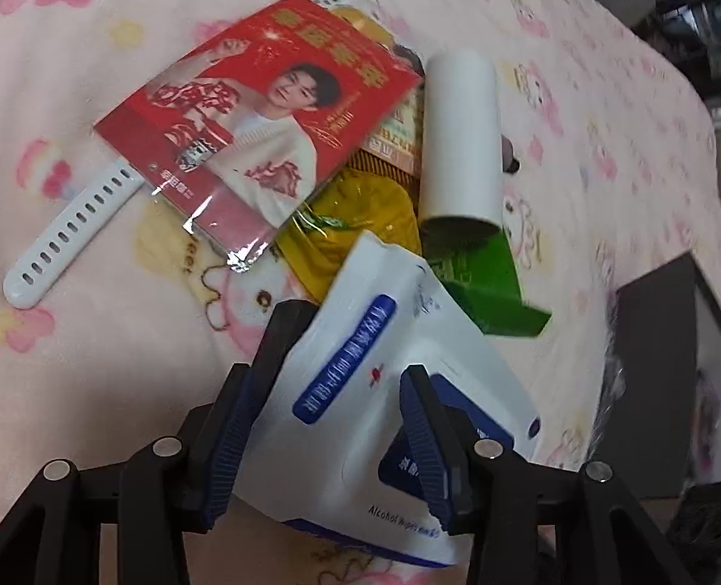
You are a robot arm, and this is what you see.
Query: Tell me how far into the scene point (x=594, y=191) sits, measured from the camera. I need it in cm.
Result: Estimated at 34.2 centimeters.
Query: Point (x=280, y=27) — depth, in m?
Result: 0.156 meters from the camera.
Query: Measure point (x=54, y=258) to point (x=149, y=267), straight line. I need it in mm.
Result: I'd say 35 millimeters.
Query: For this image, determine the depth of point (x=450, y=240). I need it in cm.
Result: Depth: 18.0 centimeters.
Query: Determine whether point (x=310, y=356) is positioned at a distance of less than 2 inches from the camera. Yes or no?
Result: no
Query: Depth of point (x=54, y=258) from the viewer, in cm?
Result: It's about 9.6 centimeters away.
